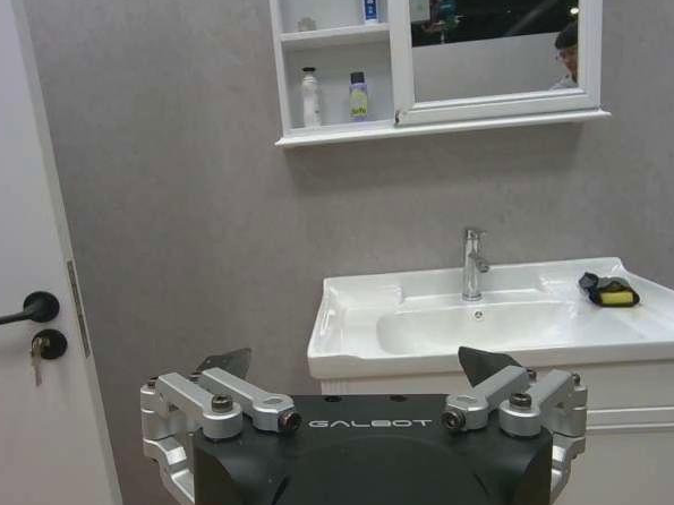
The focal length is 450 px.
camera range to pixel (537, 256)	889mm
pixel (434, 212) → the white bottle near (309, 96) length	326mm
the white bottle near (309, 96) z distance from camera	756mm
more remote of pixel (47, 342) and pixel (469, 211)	Pixel (469, 211)
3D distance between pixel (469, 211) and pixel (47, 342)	734mm
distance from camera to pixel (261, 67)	831mm
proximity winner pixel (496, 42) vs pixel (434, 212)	Pixel (496, 42)
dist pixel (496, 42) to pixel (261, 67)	421mm
